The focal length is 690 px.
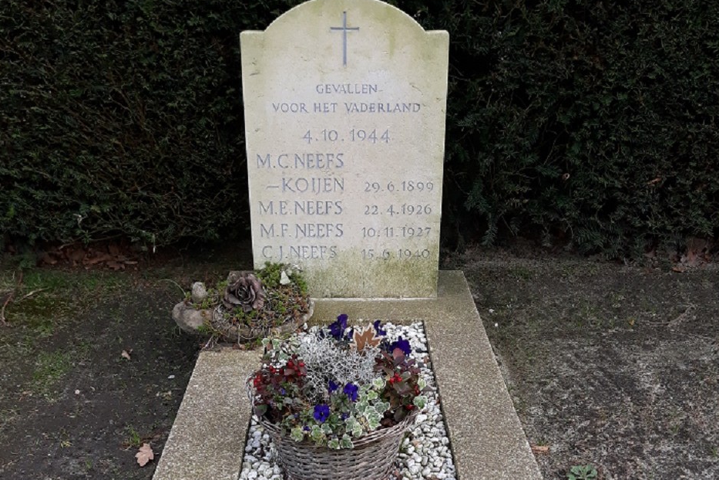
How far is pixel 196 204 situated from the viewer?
483 centimetres

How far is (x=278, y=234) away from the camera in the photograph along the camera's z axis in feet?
13.9

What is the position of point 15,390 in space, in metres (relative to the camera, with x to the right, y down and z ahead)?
(-1.85, 0.81, 3.71)

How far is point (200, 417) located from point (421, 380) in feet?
3.66

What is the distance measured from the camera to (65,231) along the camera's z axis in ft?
15.9

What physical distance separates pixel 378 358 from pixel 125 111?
2.81 metres

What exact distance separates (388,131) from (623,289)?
2.11m

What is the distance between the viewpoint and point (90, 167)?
469 centimetres

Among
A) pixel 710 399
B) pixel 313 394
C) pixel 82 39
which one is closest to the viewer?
pixel 313 394

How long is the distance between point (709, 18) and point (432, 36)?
1945 millimetres

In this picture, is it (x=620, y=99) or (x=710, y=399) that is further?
(x=620, y=99)

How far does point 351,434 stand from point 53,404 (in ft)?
6.41

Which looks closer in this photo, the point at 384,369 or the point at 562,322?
the point at 384,369

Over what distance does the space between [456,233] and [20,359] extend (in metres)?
3.11

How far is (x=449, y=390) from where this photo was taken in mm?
3366

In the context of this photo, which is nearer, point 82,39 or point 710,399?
point 710,399

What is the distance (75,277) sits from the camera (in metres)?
5.04

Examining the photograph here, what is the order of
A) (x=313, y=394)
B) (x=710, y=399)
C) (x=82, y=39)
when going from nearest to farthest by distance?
(x=313, y=394)
(x=710, y=399)
(x=82, y=39)

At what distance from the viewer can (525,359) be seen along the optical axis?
4.02m

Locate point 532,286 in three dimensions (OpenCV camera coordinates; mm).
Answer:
(1232, 333, 4931)

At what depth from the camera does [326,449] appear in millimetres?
2547

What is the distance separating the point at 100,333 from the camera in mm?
4302

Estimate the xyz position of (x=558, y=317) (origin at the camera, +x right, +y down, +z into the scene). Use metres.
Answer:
(1.29, 0.50, 4.50)
